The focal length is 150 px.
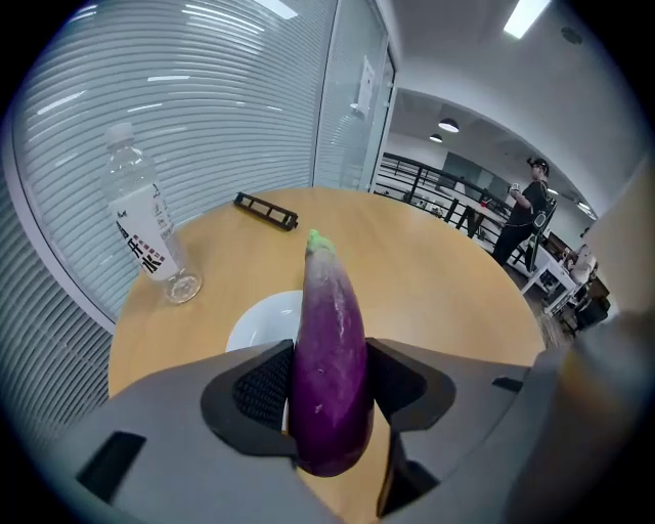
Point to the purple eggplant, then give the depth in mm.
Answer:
(329, 349), 76 mm

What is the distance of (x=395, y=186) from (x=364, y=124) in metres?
1.726

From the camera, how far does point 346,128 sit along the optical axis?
0.951 meters

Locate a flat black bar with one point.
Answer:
(266, 210)

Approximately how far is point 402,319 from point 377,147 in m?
2.719

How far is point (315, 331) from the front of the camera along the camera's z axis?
83 mm

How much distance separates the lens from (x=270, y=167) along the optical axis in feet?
1.884

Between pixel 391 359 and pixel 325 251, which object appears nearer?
pixel 391 359

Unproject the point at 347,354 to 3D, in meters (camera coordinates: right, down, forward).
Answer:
(0.011, 0.048, 0.075)

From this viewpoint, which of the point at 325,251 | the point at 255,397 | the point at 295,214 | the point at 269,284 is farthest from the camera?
the point at 295,214

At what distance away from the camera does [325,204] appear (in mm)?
501

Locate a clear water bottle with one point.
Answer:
(143, 230)

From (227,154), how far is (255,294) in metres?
0.488

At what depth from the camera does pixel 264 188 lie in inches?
23.59

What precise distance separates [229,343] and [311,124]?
0.967 metres

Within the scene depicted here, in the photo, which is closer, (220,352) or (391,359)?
(391,359)

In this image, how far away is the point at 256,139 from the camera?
0.449 m

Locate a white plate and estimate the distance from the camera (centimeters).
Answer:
[254,325], 17.0 centimeters

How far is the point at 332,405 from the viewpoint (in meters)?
0.060

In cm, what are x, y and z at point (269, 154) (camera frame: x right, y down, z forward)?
(-23.4, -45.2, 53.6)

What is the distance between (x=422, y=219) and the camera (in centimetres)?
52.1
